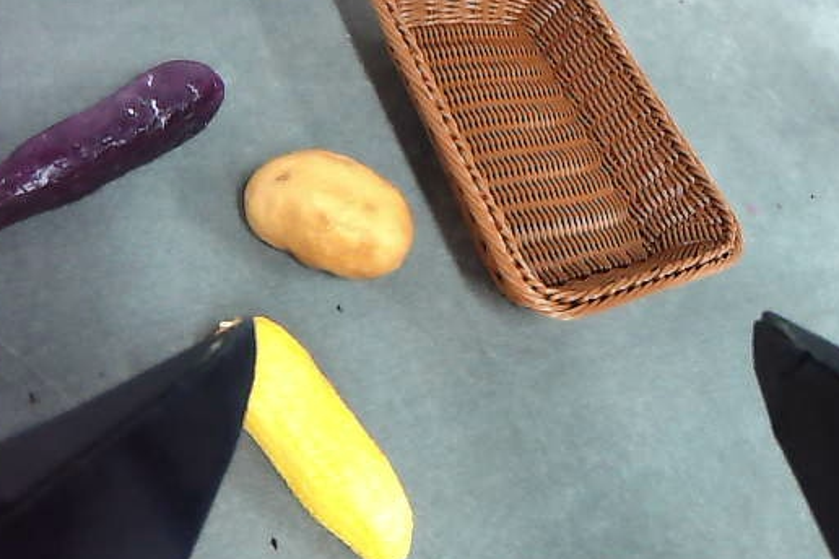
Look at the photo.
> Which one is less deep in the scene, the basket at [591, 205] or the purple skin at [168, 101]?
the purple skin
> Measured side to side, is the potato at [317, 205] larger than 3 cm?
yes
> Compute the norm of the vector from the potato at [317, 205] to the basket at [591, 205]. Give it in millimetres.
225 mm
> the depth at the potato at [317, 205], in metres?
0.39 m
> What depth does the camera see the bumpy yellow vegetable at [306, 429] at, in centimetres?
33 cm
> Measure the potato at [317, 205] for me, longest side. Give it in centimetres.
9 cm
